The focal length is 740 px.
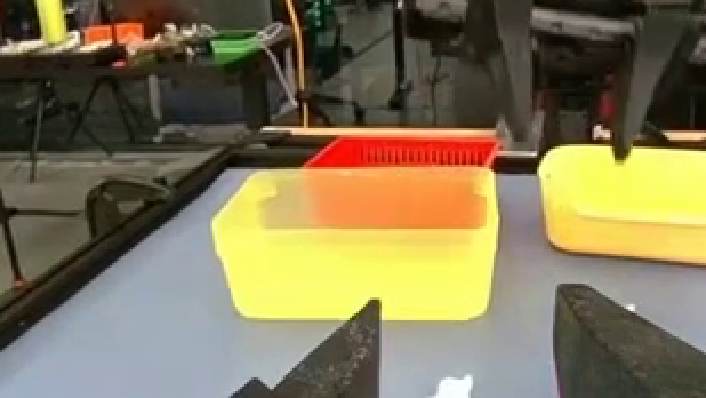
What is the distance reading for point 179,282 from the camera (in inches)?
21.96

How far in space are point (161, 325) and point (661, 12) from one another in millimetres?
357

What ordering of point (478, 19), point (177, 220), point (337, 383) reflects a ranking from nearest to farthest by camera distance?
1. point (337, 383)
2. point (478, 19)
3. point (177, 220)

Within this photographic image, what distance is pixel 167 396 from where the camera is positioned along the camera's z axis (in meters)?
0.418

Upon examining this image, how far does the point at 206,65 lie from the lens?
2.133 m

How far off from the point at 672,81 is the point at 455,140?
12.33 inches

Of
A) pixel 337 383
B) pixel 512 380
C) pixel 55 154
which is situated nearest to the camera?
pixel 337 383

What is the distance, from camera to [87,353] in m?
0.469

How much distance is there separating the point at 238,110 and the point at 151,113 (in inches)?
26.67

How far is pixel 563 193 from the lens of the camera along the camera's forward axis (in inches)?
21.49

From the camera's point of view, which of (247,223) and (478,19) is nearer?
(478,19)

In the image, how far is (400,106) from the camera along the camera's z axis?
3.699 metres

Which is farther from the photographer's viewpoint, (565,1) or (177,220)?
(177,220)

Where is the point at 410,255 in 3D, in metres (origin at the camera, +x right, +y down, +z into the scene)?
(0.036, 0.035, 0.461)

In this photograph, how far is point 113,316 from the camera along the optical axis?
1.685 feet

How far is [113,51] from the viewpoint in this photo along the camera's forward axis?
2.144 metres

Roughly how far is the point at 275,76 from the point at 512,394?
2.061 meters

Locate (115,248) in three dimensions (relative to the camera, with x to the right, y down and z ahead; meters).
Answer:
(-0.191, 0.040, 0.605)

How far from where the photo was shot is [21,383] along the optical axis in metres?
0.441

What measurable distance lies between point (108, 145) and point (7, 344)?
3538 millimetres

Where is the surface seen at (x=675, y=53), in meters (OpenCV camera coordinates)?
(0.162, -0.073, 0.364)

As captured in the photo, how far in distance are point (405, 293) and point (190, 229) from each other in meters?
0.253
